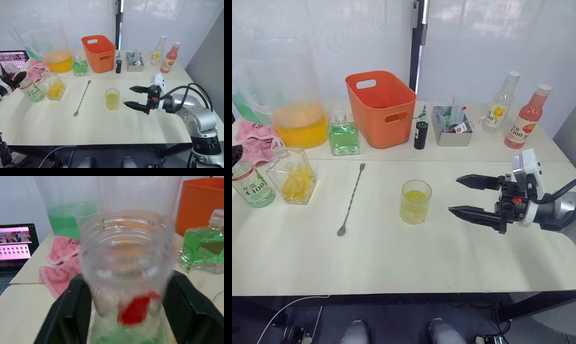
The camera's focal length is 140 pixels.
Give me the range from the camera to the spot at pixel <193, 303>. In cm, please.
5.9cm.
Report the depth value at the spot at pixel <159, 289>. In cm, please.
7.0cm.
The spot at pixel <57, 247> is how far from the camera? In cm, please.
38.0cm.
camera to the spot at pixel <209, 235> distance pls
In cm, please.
26.3cm.
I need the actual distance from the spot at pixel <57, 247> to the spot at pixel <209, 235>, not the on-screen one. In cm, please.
35.9cm.
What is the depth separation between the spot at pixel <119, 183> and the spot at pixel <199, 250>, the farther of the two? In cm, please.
3.5cm.
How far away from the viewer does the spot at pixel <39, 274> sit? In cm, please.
30.1cm.
